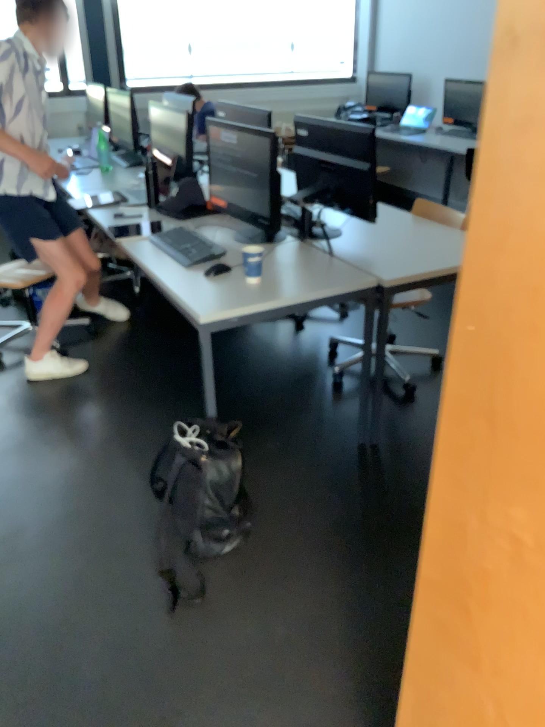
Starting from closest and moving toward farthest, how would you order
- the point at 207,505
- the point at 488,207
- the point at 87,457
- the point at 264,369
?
the point at 488,207
the point at 207,505
the point at 87,457
the point at 264,369

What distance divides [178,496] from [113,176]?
2.63 metres

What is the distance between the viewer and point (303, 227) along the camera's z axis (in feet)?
8.79

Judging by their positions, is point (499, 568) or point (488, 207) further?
point (499, 568)

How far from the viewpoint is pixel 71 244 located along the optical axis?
9.52ft

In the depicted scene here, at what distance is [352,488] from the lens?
7.62 feet

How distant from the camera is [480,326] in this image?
68cm

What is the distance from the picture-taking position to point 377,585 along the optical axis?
1916 mm

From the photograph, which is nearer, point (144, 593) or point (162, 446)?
point (144, 593)

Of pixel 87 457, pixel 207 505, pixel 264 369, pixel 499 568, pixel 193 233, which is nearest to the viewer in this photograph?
pixel 499 568

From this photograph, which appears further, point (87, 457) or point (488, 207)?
point (87, 457)

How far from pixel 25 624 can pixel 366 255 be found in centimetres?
180

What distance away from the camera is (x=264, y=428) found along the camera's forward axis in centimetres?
269

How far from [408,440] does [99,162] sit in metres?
2.75

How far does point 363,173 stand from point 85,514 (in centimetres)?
178

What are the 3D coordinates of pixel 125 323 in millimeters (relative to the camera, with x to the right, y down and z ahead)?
(-896, -195, 3748)

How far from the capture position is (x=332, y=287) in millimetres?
2242

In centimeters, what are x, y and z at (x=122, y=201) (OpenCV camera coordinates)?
(-82, -85, 338)

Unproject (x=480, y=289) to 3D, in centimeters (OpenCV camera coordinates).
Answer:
(22, -7, 66)

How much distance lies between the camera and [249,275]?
2299 mm

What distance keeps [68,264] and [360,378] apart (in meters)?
1.47

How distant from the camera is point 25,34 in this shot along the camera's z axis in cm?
250

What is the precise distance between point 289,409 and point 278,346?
0.66m
